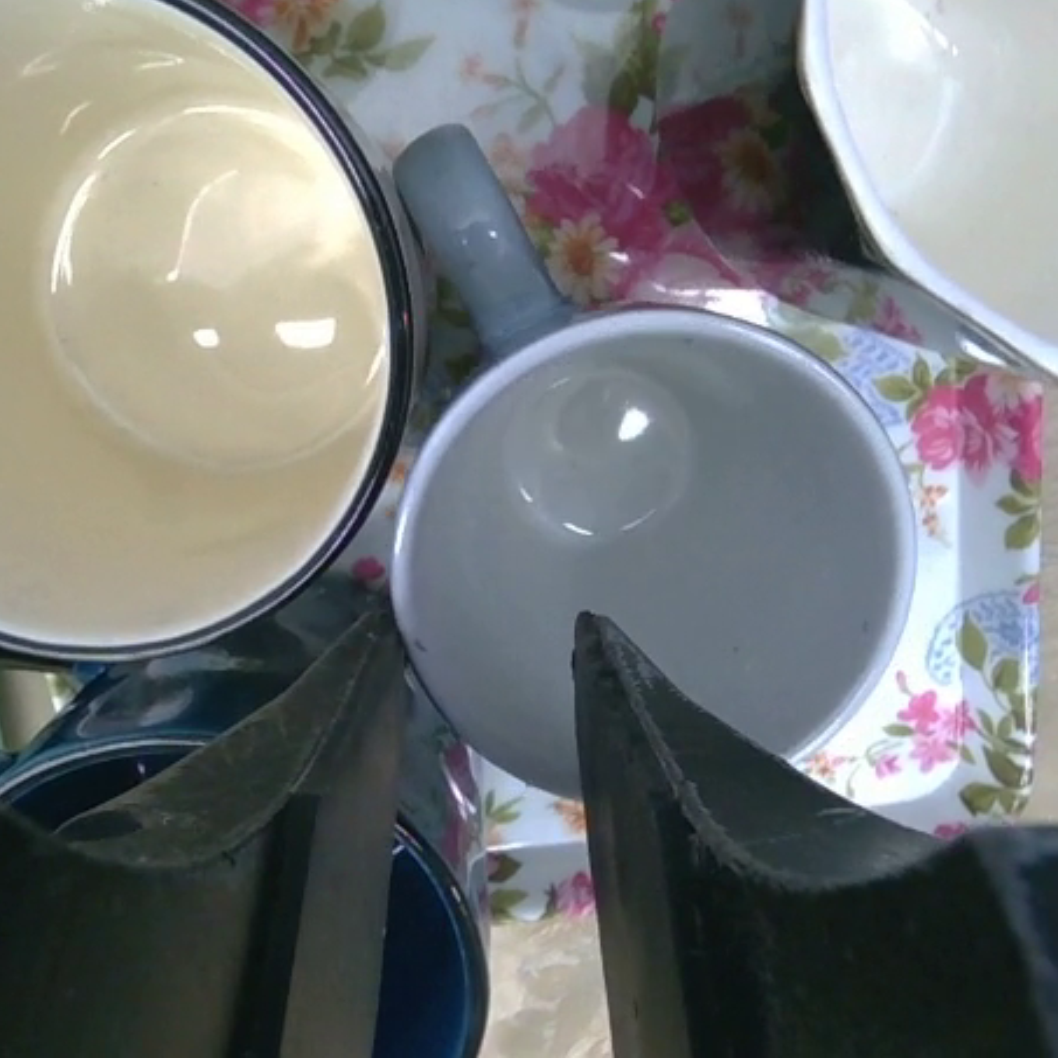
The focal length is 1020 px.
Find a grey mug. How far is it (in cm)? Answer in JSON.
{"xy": [657, 545], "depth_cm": 20.0}
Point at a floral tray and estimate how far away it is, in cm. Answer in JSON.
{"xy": [961, 440], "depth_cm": 22.0}
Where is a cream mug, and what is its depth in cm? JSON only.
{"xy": [61, 288], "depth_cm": 20.4}
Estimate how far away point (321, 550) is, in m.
0.131
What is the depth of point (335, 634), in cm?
18.8
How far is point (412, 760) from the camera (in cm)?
15.9
